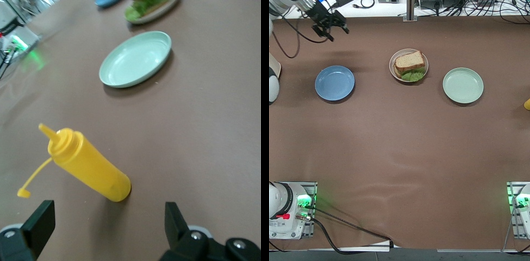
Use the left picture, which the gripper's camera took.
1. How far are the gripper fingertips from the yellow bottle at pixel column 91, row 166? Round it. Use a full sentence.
The yellow bottle at pixel column 91, row 166 is located 11 centimeters from the end effector's fingertips.
